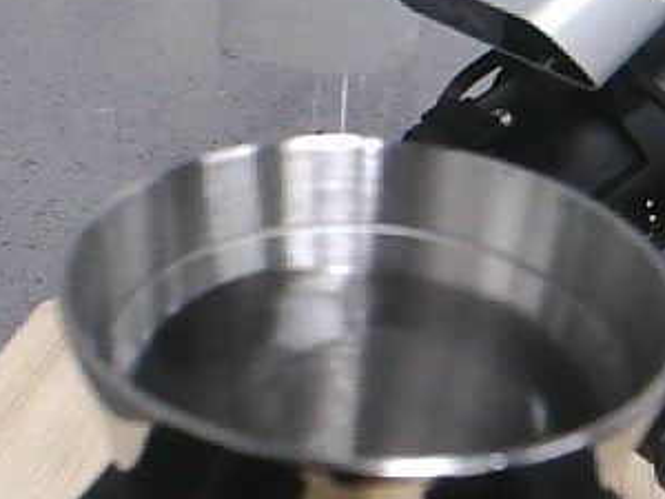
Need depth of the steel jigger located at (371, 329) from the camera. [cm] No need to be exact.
11 centimetres
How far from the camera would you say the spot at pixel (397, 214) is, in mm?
108 millimetres
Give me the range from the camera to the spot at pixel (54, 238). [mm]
412 millimetres
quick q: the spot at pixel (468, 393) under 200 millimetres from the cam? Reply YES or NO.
YES
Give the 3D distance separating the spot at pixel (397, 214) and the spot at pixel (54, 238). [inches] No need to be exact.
13 inches
